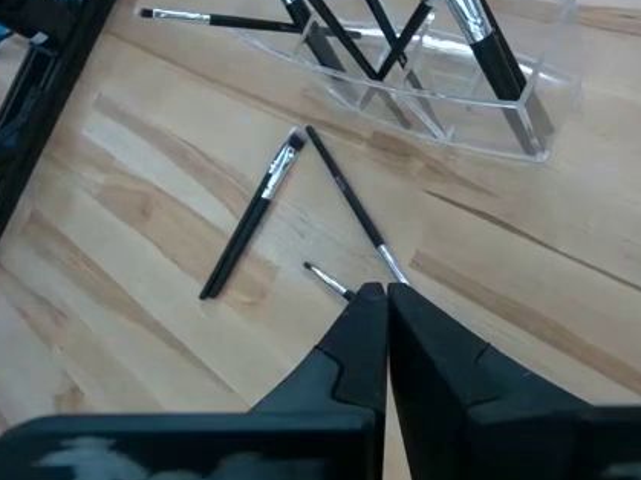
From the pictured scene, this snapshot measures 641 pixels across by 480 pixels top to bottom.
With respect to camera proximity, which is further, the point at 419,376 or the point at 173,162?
the point at 173,162

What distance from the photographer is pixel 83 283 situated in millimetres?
444

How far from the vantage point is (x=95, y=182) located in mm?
462

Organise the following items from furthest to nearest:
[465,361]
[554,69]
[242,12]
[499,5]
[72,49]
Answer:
[72,49] → [242,12] → [499,5] → [554,69] → [465,361]

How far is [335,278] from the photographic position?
316 mm

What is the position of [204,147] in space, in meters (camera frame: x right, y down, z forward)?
(-0.092, -0.074, 0.398)

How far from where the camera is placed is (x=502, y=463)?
50 mm

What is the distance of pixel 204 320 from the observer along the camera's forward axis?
36.6 centimetres

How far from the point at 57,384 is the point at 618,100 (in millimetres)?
470

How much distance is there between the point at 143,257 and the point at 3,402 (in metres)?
0.211

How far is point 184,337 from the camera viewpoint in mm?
373

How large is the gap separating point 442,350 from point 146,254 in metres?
0.372

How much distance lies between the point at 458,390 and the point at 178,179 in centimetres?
37.4

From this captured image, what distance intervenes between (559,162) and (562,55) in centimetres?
6.3

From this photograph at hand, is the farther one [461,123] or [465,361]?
[461,123]

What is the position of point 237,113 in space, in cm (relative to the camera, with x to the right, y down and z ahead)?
(-6.4, -9.8, 38.6)

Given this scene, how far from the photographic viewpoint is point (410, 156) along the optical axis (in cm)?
30.3

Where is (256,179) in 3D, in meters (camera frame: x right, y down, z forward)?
(-0.046, -0.044, 0.363)

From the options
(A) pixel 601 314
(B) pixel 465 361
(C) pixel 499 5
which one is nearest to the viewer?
(B) pixel 465 361

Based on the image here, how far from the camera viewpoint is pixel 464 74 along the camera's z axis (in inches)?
11.57

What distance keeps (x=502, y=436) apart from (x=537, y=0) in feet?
0.982

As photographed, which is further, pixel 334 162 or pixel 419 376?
pixel 334 162

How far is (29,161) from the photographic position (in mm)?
515
